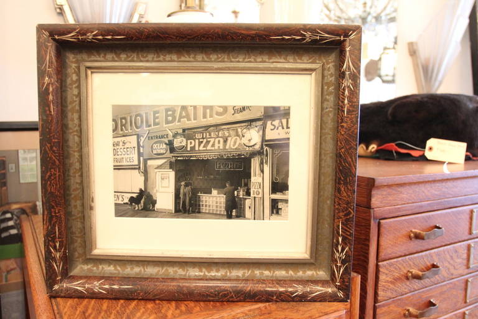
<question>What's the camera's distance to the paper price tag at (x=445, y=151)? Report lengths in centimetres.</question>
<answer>108.9 cm</answer>
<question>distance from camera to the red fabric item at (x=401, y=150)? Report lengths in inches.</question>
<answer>44.6 in</answer>
